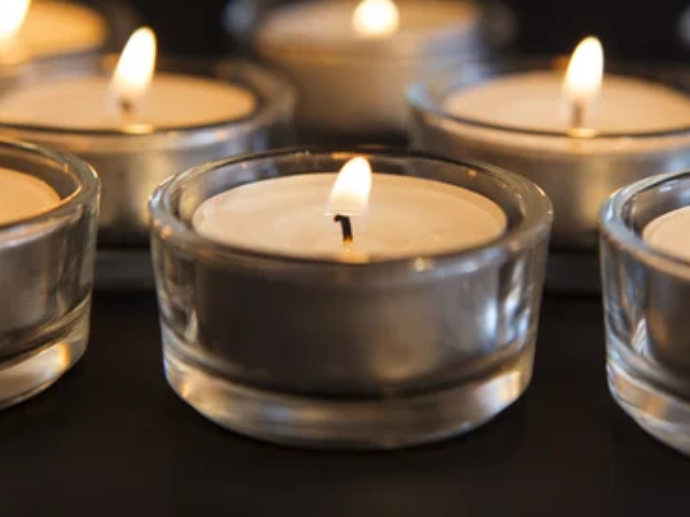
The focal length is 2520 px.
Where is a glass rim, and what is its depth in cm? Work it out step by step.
Position in the image: (355, 270)
Opposite edges: (152, 221), (550, 225)
Size in pixels = √((550 - 152)² + (225 - 221)²) = 398 px
True size ≈ 4.7 cm
Distance = focal length · true size / size in pixels = 2520 · 4.7 / 398 = 29.8 cm
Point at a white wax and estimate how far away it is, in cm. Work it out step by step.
Position in the image: (374, 235)
Opposite edges: (194, 216), (505, 220)
Size in pixels = √((505 - 194)² + (220 - 216)²) = 311 px
True size ≈ 4.0 cm
Distance = focal length · true size / size in pixels = 2520 · 4.0 / 311 = 32.4 cm
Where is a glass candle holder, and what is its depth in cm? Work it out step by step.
Position in the image: (347, 315)
Opposite edges: (160, 311), (535, 319)
Size in pixels = √((535 - 160)² + (319 - 311)²) = 375 px
True size ≈ 4.4 cm
Distance = focal length · true size / size in pixels = 2520 · 4.4 / 375 = 29.6 cm
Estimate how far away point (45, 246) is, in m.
0.31
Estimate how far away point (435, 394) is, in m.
0.30
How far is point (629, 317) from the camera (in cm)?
30.1
